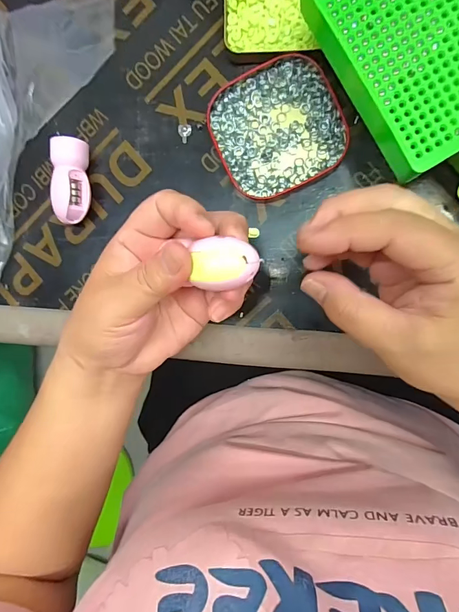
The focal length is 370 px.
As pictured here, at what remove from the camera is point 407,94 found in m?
0.255

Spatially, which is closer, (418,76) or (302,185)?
(418,76)

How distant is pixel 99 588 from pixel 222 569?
0.067 m

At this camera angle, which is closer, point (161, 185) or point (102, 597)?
point (102, 597)

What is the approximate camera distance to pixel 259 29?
11.84 inches

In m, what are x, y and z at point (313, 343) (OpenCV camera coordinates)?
(0.068, 0.030, 0.301)

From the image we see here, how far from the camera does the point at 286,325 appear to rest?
31.6 centimetres

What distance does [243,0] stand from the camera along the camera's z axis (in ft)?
0.980

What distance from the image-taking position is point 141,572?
0.622 feet

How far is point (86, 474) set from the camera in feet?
0.928

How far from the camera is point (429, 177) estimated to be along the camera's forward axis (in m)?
0.297

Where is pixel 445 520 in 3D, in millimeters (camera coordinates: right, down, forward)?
(112, 112, 194)

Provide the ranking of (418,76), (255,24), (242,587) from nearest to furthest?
(242,587) → (418,76) → (255,24)

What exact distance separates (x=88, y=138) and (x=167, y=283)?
0.678 feet

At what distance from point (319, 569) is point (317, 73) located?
33.3 cm

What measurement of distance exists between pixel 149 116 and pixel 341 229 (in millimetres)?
224

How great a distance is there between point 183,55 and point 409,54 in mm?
179

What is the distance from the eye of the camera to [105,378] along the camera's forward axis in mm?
259

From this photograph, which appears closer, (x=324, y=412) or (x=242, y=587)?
(x=242, y=587)

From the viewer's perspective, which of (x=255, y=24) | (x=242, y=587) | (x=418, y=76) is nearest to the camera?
(x=242, y=587)

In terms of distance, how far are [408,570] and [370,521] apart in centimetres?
2.8

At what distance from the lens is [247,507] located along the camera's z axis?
223 mm

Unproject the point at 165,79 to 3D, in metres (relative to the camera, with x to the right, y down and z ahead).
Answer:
(-0.055, -0.195, 0.321)
